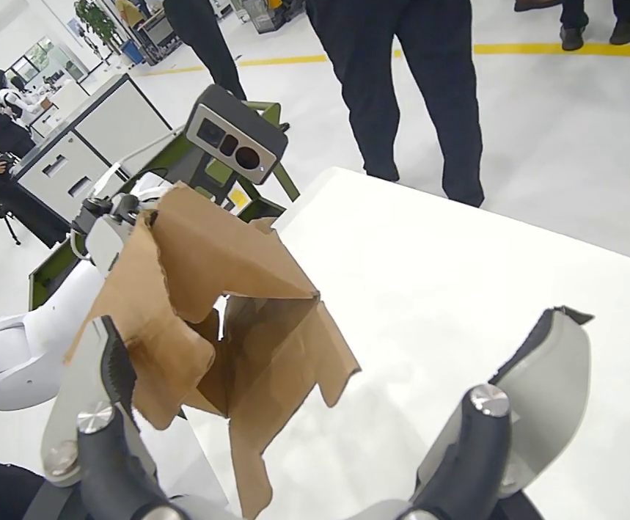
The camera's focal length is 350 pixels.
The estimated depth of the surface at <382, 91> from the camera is 113.6 cm.
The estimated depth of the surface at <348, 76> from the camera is 108.8 cm.
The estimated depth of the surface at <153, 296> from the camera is 12.6 cm.
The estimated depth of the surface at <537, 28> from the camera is 183.9 cm.
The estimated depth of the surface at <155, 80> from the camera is 478.5 cm.
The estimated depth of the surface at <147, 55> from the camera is 500.6 cm.
